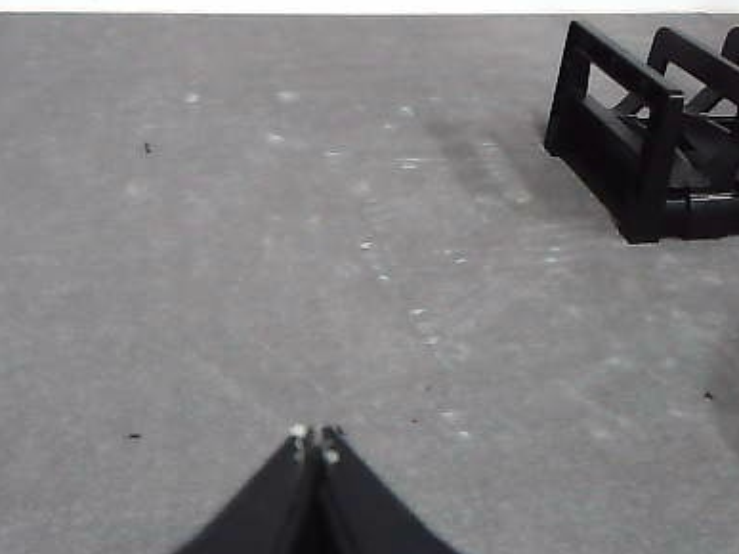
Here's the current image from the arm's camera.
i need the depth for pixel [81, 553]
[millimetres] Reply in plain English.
Pixel [81, 553] lies at roughly 255mm from the camera.
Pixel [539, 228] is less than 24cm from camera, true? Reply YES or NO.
NO.
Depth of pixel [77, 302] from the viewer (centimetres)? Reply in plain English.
The depth of pixel [77, 302] is 36cm.
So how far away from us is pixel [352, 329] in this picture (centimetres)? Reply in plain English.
Pixel [352, 329] sits 36cm from the camera.
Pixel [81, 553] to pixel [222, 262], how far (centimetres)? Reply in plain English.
Measured in 3D, the distance from pixel [81, 553] to pixel [222, 262] is 17cm.
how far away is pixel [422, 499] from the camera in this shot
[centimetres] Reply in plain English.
Pixel [422, 499] appears at a camera distance of 29cm.
